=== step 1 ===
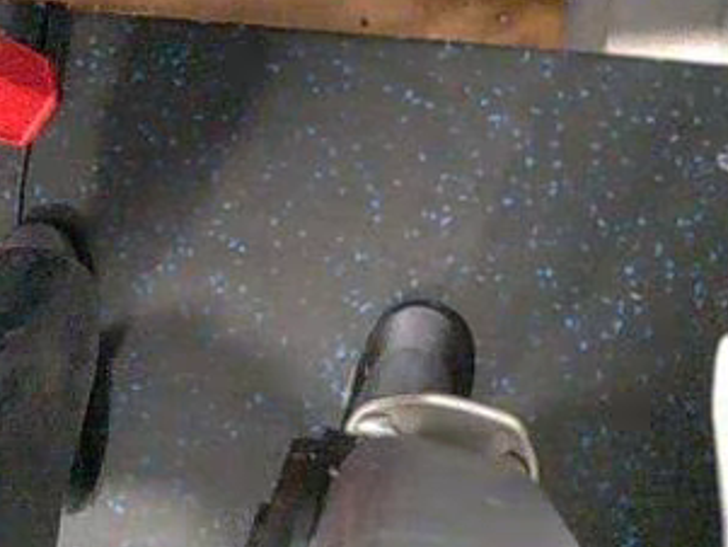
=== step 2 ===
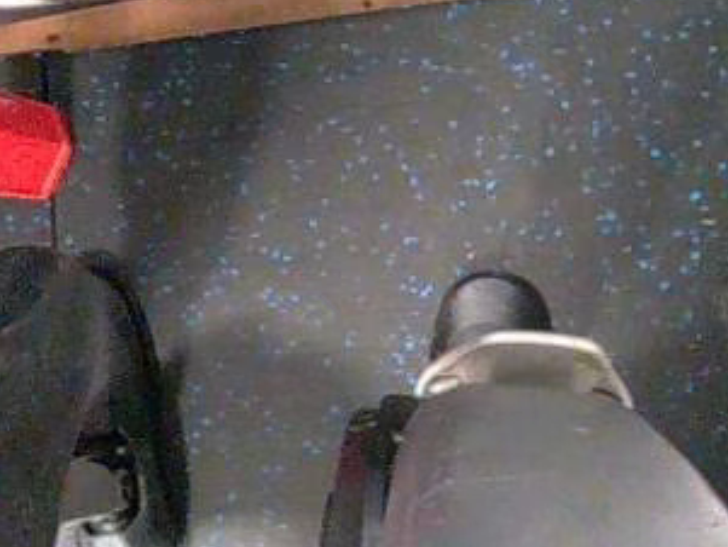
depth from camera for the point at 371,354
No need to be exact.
608 mm
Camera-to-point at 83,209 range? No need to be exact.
631 mm
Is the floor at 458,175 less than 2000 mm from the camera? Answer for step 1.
yes
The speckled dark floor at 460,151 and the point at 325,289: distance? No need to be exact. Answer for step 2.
118 mm
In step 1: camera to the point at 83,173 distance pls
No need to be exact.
643 mm
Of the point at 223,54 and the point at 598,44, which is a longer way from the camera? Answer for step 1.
the point at 598,44
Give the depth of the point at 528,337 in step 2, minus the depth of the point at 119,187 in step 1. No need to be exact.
-354 mm
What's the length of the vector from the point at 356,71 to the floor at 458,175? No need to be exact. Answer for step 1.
93 mm
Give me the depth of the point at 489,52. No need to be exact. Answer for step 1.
619 mm
